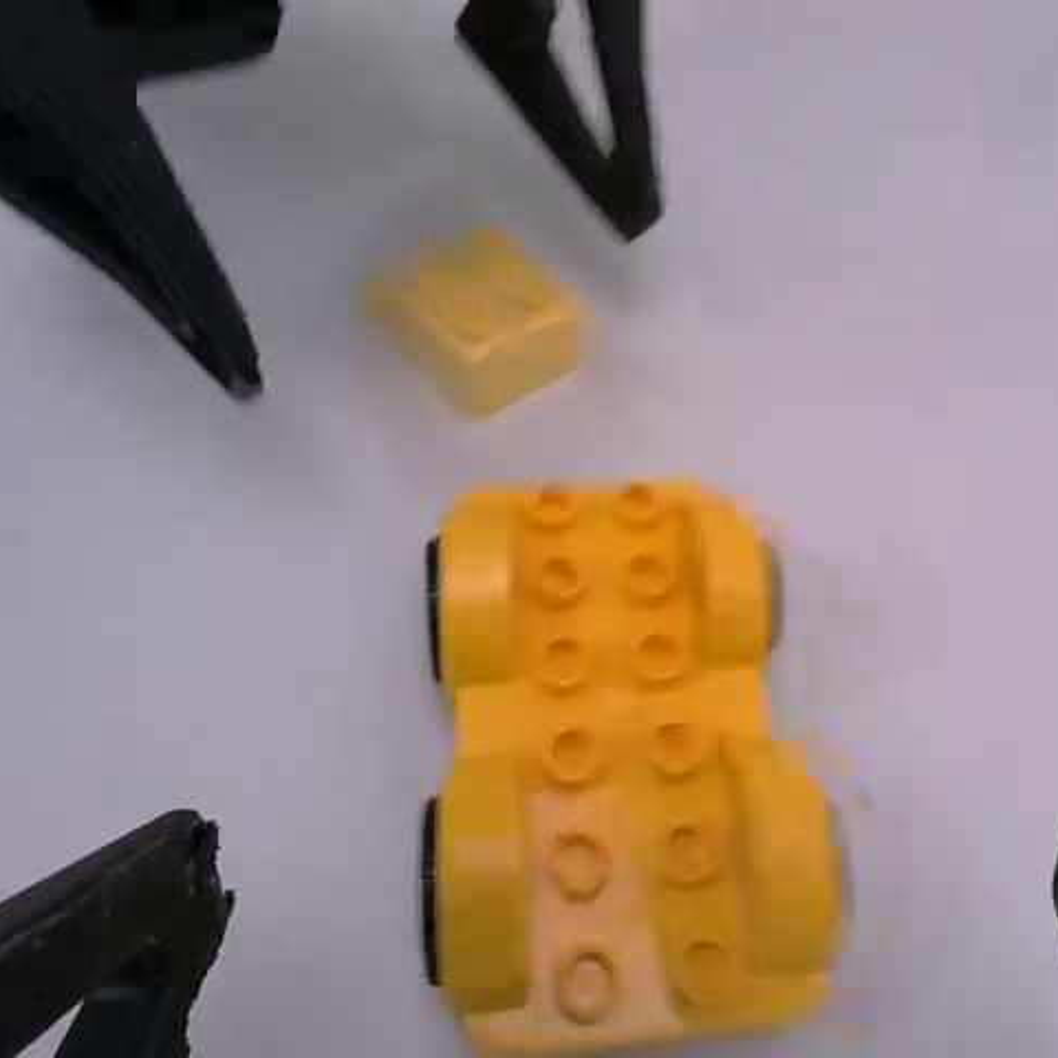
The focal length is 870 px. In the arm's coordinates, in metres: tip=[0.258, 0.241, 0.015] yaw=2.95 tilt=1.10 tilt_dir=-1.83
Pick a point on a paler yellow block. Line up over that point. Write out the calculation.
Paler yellow block: pixel (470, 309)
Where the gripper would land: (614, 922)
Gap right in the image ≈ -0.032 m
Gap up in the image ≈ 0.123 m
Image right, in the arm's axes = (cos(yaw), sin(yaw)) = (cos(2.95), sin(2.95)) = (-0.982, 0.190)
Image up, in the arm's axes = (-sin(yaw), cos(yaw)) = (-0.190, -0.982)
Move = gap right * image right + gap up * image up = -0.032 * (-0.982, 0.190) + 0.123 * (-0.190, -0.982) = (0.008, -0.127) m
Target = tip + move = (0.258, 0.241) + (0.008, -0.127) = (0.266, 0.114) m
Distance to move = sqrt(0.008^2 + (-0.127)^2) = 0.127 m
Lined up before the move (within 0.02 m)? 0.127 >= 0.02, so no
